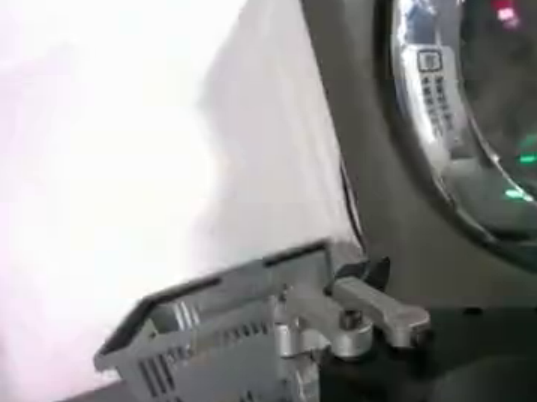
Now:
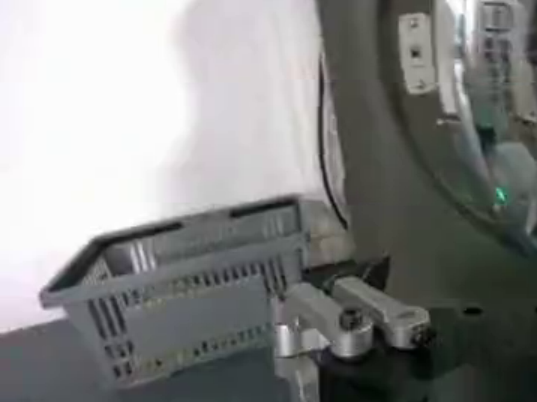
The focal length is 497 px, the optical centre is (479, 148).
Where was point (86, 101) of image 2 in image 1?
[124, 170]
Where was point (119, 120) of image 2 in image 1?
[155, 185]
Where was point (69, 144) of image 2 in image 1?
[112, 213]
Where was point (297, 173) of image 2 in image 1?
[326, 218]
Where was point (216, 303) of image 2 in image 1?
[257, 353]
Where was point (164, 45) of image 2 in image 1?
[191, 110]
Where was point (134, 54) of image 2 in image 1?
[164, 122]
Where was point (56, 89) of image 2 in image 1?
[97, 162]
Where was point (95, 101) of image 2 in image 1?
[132, 169]
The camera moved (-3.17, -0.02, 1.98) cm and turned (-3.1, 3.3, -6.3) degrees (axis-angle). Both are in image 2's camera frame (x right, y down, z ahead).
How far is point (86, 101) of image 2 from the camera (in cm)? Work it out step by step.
Same point in image 1: (124, 170)
Lens distortion: too large to triangulate
Depth by eye ≈ 127.6 cm
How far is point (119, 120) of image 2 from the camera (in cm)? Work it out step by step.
Same point in image 1: (155, 185)
Lens distortion: small
Corrected for the turn = (155, 185) rotated by (3.1, -3.3, 6.3) degrees = (112, 120)
Disparity in x = 112 - 119 = -7 px, too small to triangulate
Depth by eye ≈ 131.1 cm
